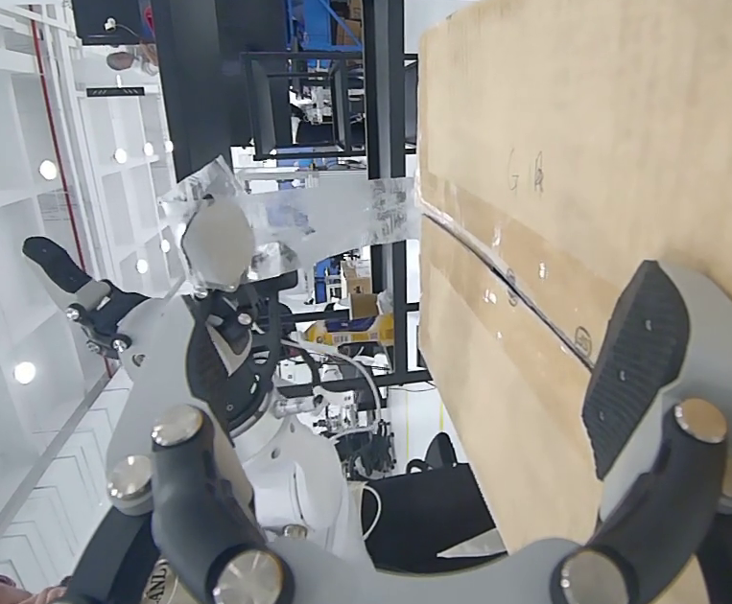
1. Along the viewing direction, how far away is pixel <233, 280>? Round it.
29 cm
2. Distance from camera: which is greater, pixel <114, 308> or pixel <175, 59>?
Pixel <175, 59>
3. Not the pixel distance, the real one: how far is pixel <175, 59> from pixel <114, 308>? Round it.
50 cm
